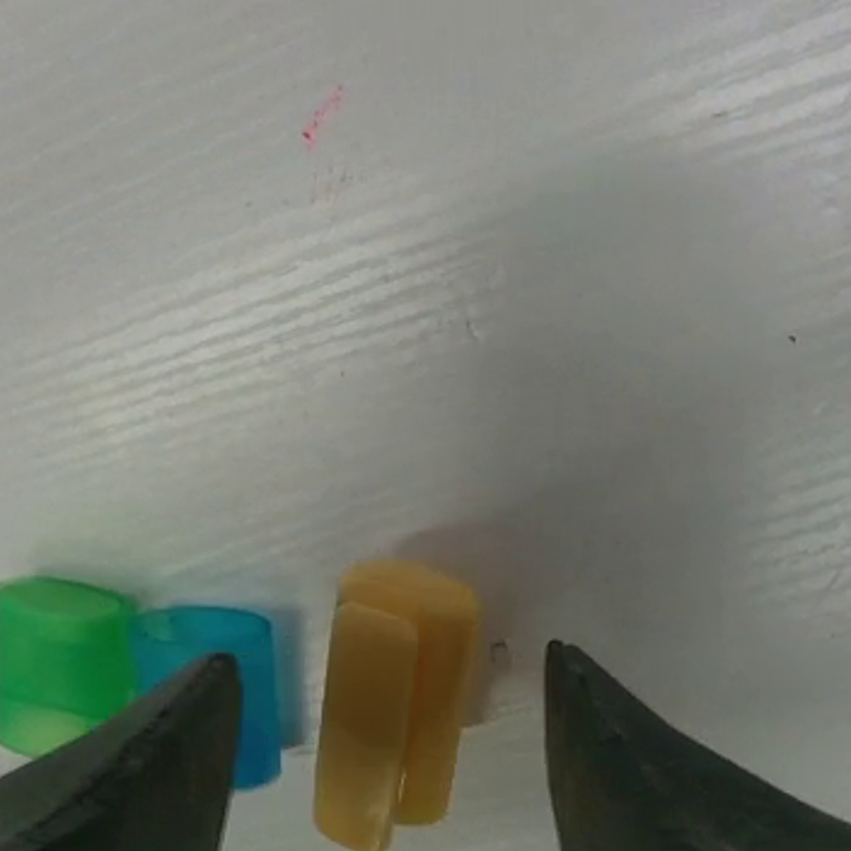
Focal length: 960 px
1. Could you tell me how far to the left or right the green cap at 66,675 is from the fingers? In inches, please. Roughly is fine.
left by 2 inches
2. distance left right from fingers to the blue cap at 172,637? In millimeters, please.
left by 39 millimeters
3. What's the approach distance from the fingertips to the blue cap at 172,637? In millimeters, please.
15 millimeters
